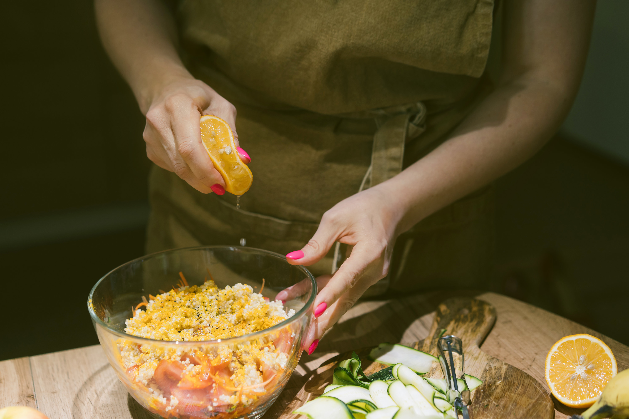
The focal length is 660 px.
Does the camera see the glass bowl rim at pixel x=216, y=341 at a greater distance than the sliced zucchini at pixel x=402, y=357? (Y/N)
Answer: N
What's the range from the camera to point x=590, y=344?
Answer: roughly 26.9 inches
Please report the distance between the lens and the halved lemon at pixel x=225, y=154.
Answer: roughly 25.1 inches
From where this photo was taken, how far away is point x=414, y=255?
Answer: roughly 35.0 inches
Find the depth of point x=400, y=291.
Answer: roughly 35.9 inches
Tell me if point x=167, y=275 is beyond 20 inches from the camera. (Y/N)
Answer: Y
